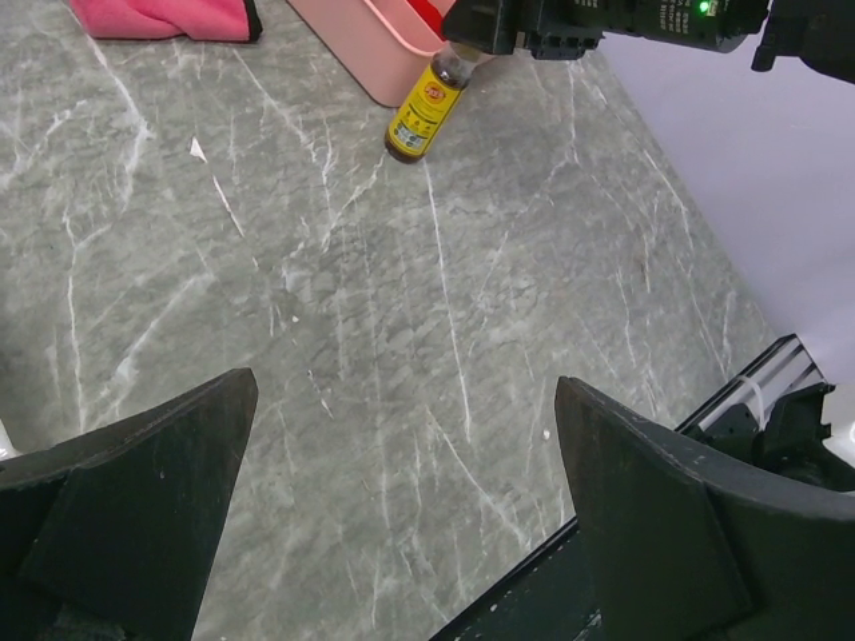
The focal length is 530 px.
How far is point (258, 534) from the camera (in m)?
0.347
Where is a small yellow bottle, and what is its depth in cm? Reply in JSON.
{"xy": [429, 106], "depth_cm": 44.8}
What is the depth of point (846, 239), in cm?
63.0
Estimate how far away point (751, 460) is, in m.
0.480
